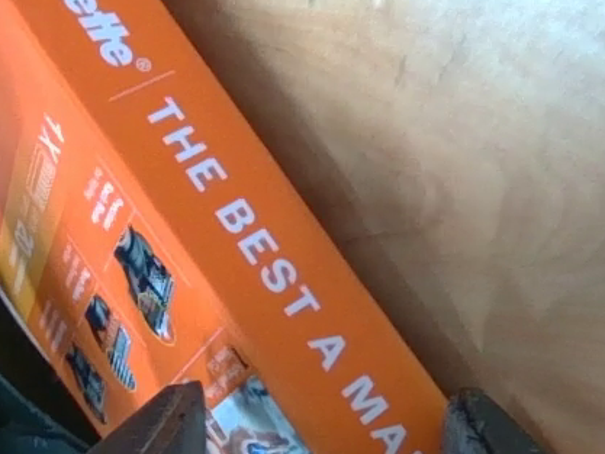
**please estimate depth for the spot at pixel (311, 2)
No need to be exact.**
155 mm from the camera.

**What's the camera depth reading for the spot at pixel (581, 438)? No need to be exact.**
That's 150 mm.

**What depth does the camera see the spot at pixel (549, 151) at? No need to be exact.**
Roughly 134 mm.

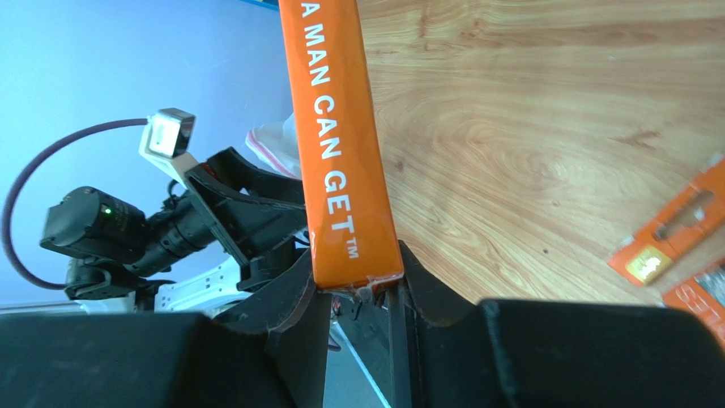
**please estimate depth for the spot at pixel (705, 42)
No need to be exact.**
203 mm from the camera.

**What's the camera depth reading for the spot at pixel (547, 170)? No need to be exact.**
That's 283 mm.

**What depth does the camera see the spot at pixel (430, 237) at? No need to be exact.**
Roughly 401 mm.

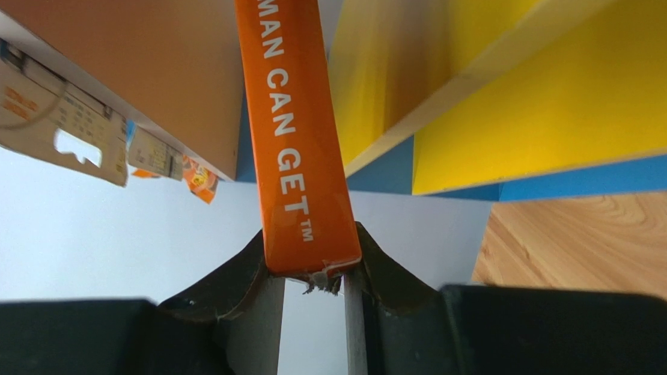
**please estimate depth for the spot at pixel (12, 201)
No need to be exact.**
611 mm from the camera.

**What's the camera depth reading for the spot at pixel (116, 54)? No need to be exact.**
That's 152 mm.

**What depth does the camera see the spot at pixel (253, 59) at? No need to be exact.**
Roughly 109 mm.

